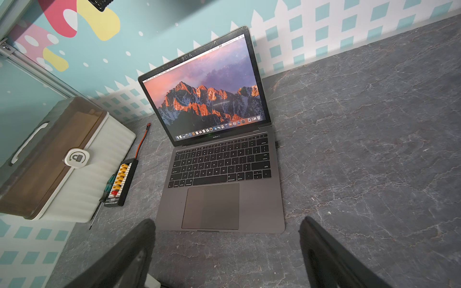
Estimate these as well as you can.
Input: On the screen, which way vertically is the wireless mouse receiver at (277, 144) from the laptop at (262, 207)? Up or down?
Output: Up
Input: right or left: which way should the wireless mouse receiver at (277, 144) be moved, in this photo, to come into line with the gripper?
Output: Left
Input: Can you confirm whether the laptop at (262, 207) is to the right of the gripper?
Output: Yes
